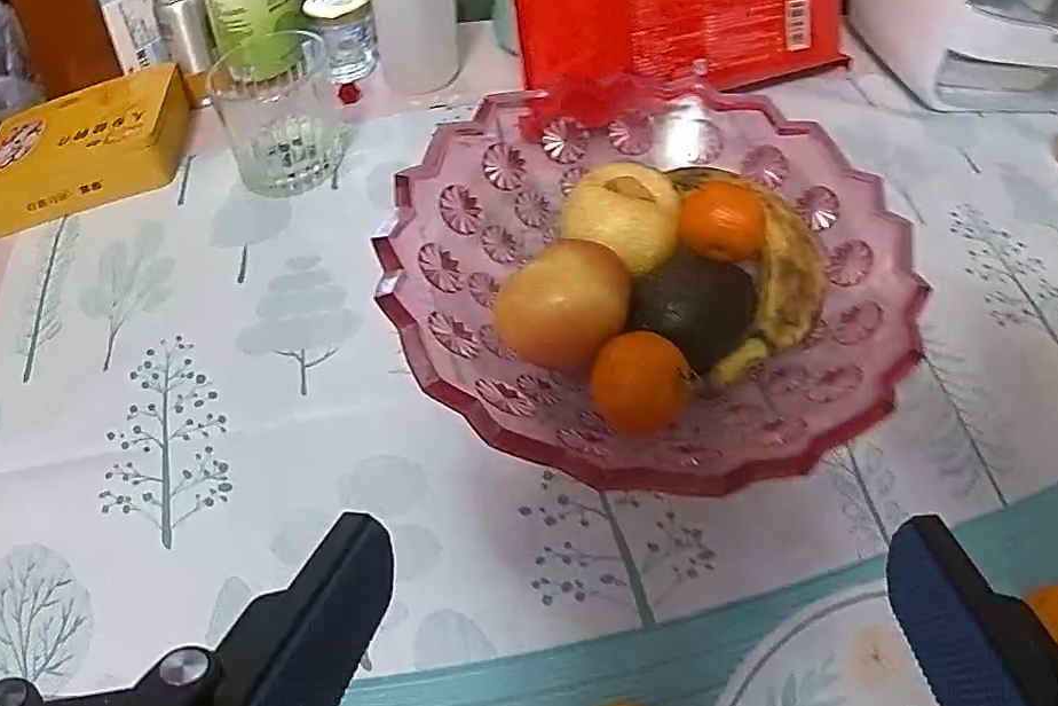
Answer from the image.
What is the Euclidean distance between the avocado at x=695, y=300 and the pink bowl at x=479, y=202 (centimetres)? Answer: 13.6
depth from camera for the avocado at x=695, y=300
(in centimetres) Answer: 34.4
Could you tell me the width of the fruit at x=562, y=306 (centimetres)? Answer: 6.5
